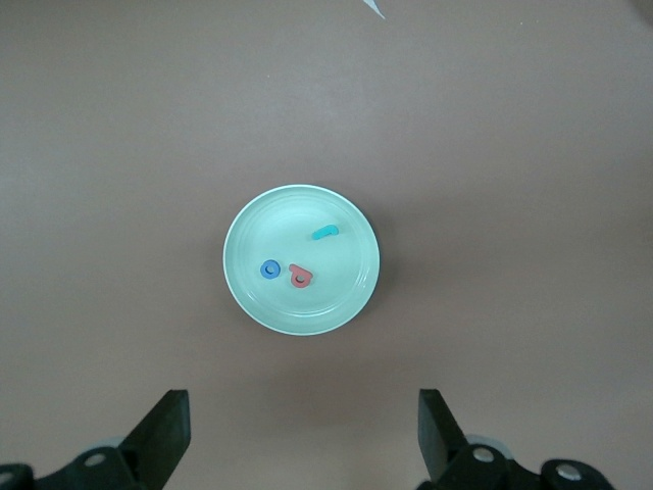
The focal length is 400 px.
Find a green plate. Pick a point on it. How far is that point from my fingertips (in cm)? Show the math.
Where the fingertips would meet: pixel (304, 398), depth ≈ 16.4 cm
Green plate: pixel (304, 227), depth ≈ 51.1 cm
Forward = object depth − fingertip depth = 51.1 − 16.4 = 34.7 cm
Right of the fingertips ≈ -2.2 cm
Down from the fingertips ≈ -9.1 cm
Distance = √(forward² + right² + down²) = √(34.7² + (-2.2)² + (-9.1)²) = 35.9 cm
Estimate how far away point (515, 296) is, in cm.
53.8
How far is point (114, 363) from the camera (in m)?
0.566
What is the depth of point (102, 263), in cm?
53.0
